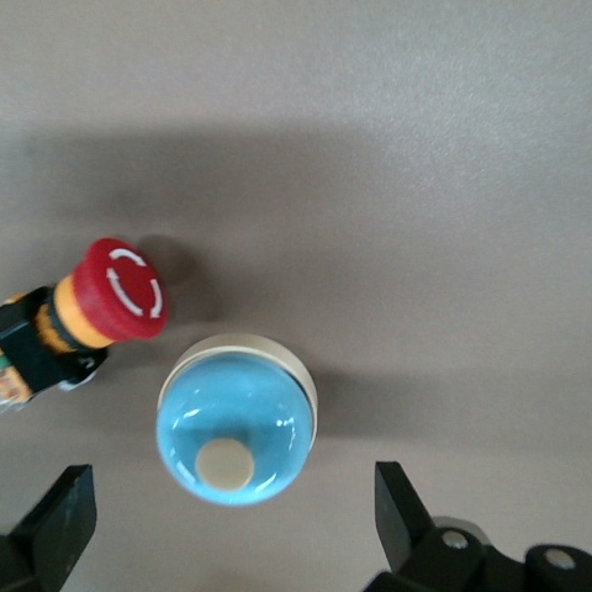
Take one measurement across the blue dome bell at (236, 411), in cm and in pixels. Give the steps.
Real span: about 6.1 cm
Edge pixels: (236, 334), (236, 506)
Span in pixels = 506 - 334 = 172 px
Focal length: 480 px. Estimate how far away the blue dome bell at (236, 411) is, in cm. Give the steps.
Distance = focal length * real span / span in pixels = 480 * 6.1 / 172 = 17.0 cm
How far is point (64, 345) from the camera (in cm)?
16.9
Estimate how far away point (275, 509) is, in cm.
21.2
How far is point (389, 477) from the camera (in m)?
0.14
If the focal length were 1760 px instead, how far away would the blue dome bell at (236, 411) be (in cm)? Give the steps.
Distance = focal length * real span / span in pixels = 1760 * 6.1 / 172 = 62.4 cm
